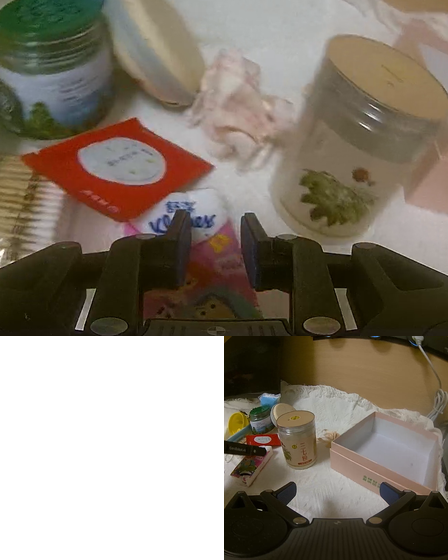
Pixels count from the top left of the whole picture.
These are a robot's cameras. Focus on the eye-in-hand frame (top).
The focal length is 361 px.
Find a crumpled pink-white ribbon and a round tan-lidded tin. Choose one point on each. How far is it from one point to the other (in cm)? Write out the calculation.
Crumpled pink-white ribbon: at (238, 110), depth ≈ 21.5 cm
Round tan-lidded tin: at (156, 42), depth ≈ 21.6 cm
Offset in the image plane ≈ 6.6 cm
Depth offset = 21.6 - 21.5 = 0.1 cm
Distance = sqrt(offset in the image plane^2 + depth offset^2) = sqrt(6.6^2 + 0.1^2) = 6.6 cm
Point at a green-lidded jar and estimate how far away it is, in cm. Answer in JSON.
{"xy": [53, 62], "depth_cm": 18.0}
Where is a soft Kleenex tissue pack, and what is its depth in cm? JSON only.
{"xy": [209, 260], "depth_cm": 15.1}
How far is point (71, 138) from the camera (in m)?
0.207
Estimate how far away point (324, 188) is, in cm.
18.0
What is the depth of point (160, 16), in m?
0.233
